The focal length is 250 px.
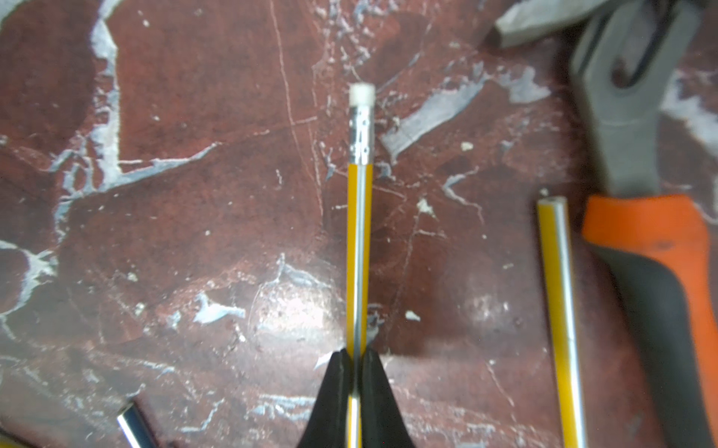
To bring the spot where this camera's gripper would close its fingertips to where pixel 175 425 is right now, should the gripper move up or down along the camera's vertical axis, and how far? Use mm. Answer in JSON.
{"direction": "down", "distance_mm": 51}

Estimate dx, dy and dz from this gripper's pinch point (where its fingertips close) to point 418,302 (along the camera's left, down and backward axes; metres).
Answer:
(-0.024, -0.022, 0.000)

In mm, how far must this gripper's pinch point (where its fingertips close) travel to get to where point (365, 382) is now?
20

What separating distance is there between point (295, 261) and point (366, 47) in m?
0.074

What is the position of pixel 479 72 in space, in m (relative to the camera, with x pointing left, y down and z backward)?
(-0.038, -0.041, -0.075)

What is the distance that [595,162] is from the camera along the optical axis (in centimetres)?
7.1

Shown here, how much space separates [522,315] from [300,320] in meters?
0.085

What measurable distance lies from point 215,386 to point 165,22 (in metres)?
0.143

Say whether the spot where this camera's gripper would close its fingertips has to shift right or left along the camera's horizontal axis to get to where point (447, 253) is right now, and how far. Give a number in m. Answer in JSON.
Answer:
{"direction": "right", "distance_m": 0.033}

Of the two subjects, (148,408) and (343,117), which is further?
(148,408)

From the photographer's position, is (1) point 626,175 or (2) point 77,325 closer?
(1) point 626,175

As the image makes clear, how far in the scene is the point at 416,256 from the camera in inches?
3.61

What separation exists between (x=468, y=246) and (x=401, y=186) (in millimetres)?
31

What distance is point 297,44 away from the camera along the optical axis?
0.081 meters

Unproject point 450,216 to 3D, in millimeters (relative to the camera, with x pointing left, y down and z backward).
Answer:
(-34, -1, -87)

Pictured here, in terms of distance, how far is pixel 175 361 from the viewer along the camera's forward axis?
123mm

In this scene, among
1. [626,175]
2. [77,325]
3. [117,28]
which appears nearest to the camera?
[626,175]

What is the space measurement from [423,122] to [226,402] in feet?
0.484

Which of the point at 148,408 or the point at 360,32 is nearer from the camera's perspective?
the point at 360,32

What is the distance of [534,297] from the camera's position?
0.291 feet

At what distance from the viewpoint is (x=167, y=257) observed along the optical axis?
4.29 inches

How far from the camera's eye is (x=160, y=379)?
5.01 inches

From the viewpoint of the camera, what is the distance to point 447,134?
0.081 meters

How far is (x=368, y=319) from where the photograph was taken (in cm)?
10.1

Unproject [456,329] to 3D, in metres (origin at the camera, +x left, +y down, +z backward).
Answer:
(-0.040, 0.039, -0.096)

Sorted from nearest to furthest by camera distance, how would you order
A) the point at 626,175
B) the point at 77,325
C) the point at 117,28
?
the point at 626,175
the point at 117,28
the point at 77,325

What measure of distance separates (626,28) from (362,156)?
0.073 meters
